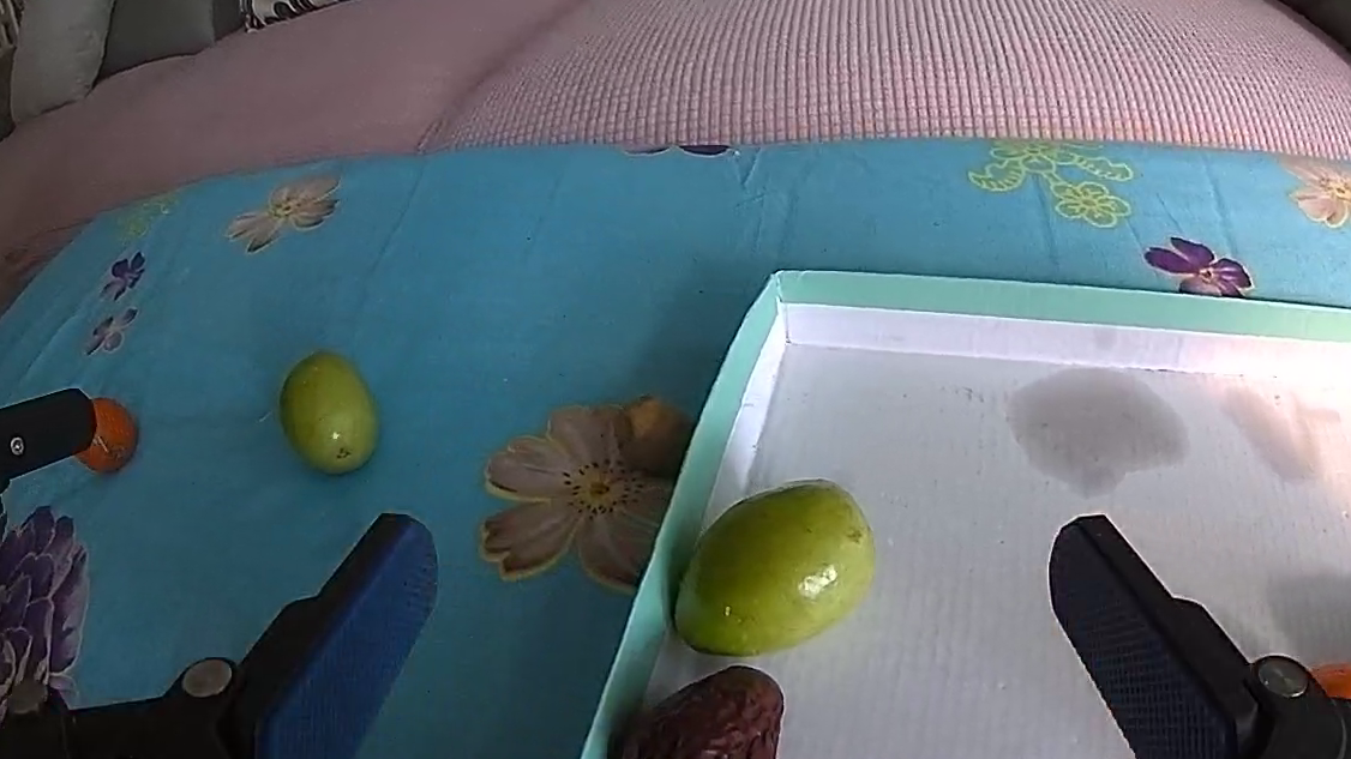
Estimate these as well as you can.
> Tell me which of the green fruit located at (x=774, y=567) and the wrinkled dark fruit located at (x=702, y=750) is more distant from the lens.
green fruit
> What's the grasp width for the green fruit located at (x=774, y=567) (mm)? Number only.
51
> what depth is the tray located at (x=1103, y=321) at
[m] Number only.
0.225
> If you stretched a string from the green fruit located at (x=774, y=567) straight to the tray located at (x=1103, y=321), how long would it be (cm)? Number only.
14.1
